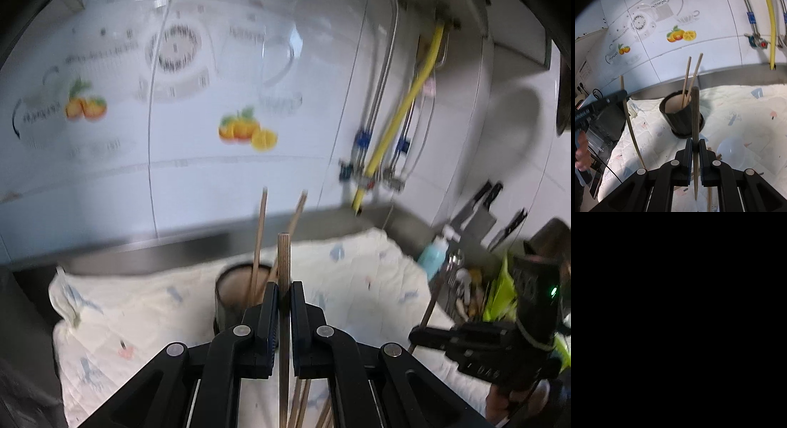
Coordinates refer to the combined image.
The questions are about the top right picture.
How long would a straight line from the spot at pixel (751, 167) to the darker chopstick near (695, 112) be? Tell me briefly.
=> My estimate is 215 millimetres.
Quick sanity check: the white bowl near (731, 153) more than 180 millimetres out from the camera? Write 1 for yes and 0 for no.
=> 1
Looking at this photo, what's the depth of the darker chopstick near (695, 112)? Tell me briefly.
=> Somewhere near 96 millimetres.
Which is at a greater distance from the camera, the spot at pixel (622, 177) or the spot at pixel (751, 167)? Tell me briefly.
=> the spot at pixel (622, 177)
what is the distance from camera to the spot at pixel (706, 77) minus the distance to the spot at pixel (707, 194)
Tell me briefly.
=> It's 191 millimetres deeper.
